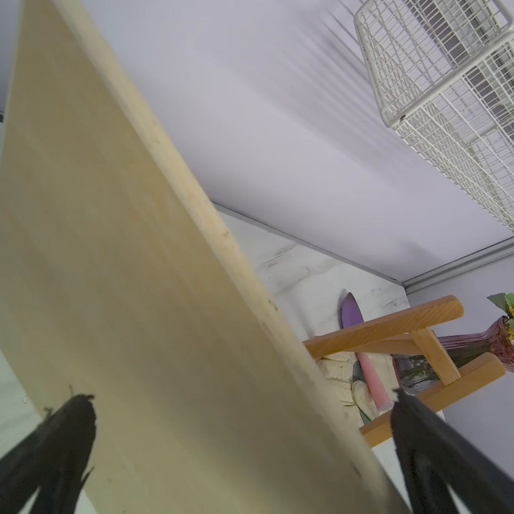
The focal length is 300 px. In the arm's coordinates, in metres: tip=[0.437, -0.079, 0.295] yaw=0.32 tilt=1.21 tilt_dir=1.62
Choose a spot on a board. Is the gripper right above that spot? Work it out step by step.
Board: pixel (128, 310)
Where the gripper would land: (249, 412)
Gap right in the picture: about -0.035 m
Gap up in the picture: about 0.038 m
Picture right, in the arm's axes = (cos(yaw), sin(yaw)) = (cos(0.32), sin(0.32)) = (0.949, 0.315)
Picture up, in the arm's axes = (-sin(yaw), cos(yaw)) = (-0.315, 0.949)
Move = gap right * picture right + gap up * picture up = -0.035 * (0.949, 0.315) + 0.038 * (-0.315, 0.949) = (-0.045, 0.025) m
New position = tip + move = (0.437, -0.079) + (-0.045, 0.025) = (0.392, -0.054) m
Length of the move = sqrt((-0.045)^2 + 0.025^2) = 0.051 m
Lined up (within 0.02 m)? 0.051 >= 0.02, so no
